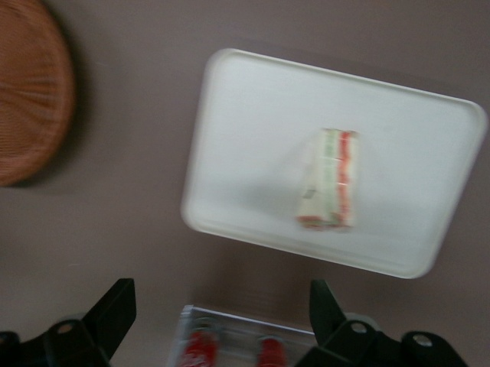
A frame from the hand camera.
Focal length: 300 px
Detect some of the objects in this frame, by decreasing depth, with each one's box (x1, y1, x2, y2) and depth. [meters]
clear plastic container: [167, 305, 316, 367], 0.494 m
red bottle: [178, 318, 218, 367], 0.428 m
brown wicker basket: [0, 0, 74, 186], 0.427 m
white plastic tray: [182, 50, 487, 278], 0.414 m

